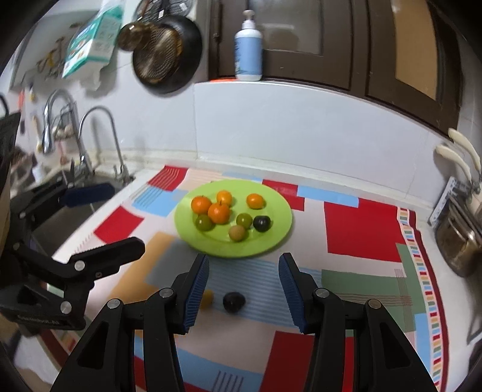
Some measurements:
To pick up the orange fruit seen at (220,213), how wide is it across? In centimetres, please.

Around 4.0 centimeters.

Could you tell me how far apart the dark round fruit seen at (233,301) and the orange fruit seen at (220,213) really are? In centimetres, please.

Around 15.7 centimeters.

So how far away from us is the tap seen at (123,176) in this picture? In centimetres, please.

Around 46.4 centimeters.

